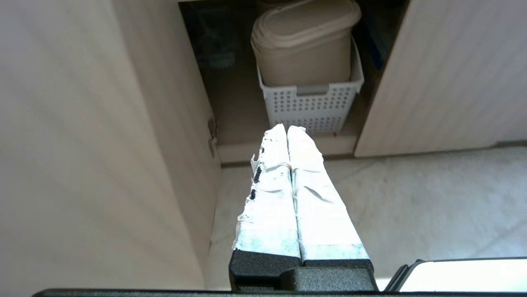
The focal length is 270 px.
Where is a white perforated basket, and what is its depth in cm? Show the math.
Location: (311, 107)
Endpoints: (265, 104), (363, 80)
Span in pixels = √((363 − 265)² + (104 − 80)²) = 101 px
True span ≈ 24.9 cm
Depth = focal length × true span ÷ span in pixels = 270 × 24.9 ÷ 101 = 66.6 cm
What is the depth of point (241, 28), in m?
1.035
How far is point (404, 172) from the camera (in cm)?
80.8
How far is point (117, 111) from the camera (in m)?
0.325
